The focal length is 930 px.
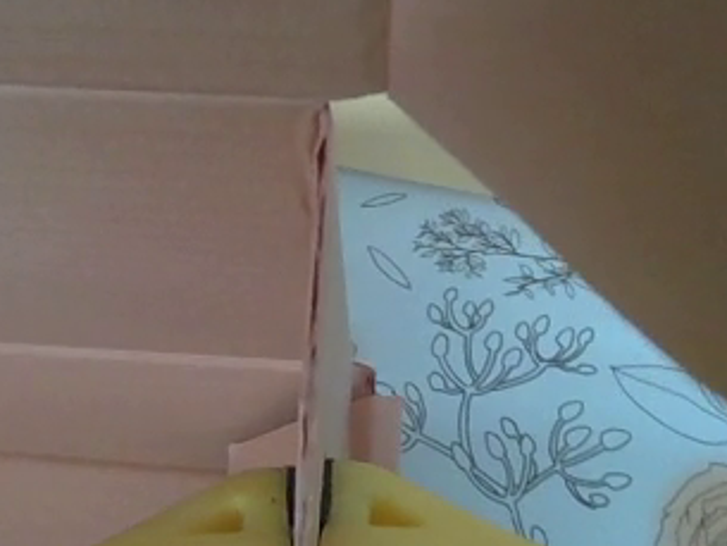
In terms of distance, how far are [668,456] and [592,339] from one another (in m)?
0.027

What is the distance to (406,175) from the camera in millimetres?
223

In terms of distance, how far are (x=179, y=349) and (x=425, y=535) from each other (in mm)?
64

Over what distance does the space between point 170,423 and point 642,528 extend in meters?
0.092

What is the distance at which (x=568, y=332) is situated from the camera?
0.206m

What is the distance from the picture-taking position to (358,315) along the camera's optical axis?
0.680 ft

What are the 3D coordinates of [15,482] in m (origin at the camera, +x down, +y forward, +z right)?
(0.040, 0.179, -0.067)

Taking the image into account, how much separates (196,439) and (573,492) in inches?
2.94

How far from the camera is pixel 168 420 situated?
0.157m

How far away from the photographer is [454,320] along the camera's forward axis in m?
0.207

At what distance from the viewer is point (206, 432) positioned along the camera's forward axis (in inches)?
6.31

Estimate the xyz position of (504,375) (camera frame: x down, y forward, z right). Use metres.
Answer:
(0.021, 0.201, 0.029)

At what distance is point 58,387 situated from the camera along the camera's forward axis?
14.9 cm

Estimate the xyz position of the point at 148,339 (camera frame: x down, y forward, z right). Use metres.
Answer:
(0.009, 0.132, -0.031)

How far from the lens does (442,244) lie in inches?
8.55

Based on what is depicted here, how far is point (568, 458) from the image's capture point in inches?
7.55
